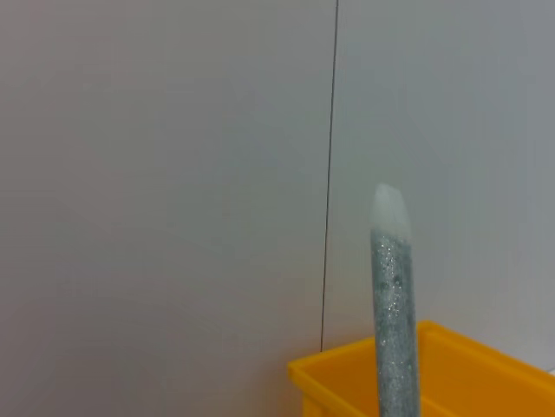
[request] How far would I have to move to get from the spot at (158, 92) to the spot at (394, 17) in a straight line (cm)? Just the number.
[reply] 18.9
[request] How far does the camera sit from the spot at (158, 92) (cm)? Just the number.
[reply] 29.7
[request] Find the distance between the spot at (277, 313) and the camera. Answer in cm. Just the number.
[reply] 37.3
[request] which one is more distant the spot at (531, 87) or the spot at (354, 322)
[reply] spot at (531, 87)
